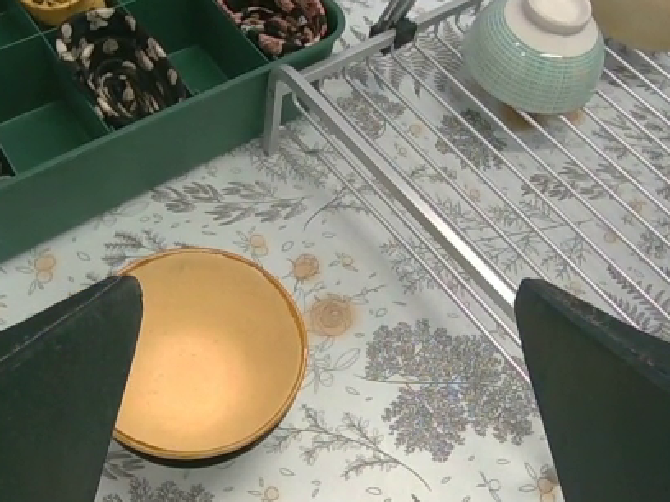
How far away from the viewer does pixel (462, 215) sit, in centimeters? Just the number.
47.9
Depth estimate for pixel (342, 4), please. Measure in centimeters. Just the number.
57.3
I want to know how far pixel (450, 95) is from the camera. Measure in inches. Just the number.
21.1
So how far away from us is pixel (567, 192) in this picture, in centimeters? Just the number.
50.1
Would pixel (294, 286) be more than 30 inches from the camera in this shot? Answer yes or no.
No
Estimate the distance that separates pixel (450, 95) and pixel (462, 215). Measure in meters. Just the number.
0.119
